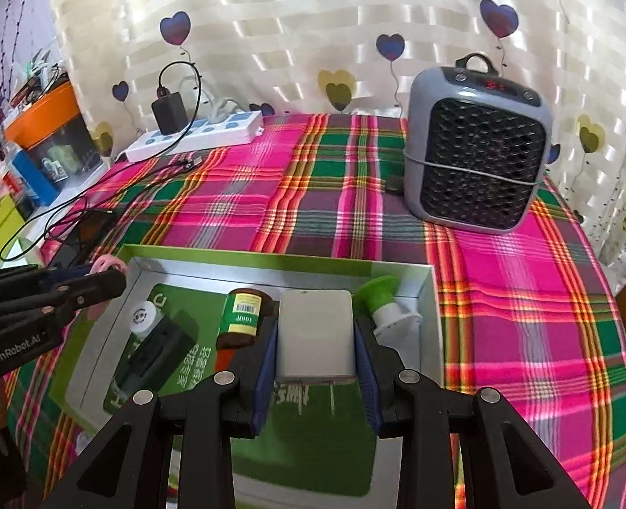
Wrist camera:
**Question:** How far away does the point at (x=139, y=172) sit from the point where this was shot? Tell me briefly.
**Answer:** Looking through the camera, the point at (x=139, y=172) is about 36.3 cm away.

**Question:** i need the depth for the point at (x=173, y=78)
Tell me briefly.
**Answer:** Along the camera's viewing axis, the point at (x=173, y=78) is 38.1 cm out.

**Question:** What's the z-distance of the point at (x=394, y=396) from the camera? Tell me briefly.
**Answer:** The estimated depth of the point at (x=394, y=396) from the camera is 7.0 cm.

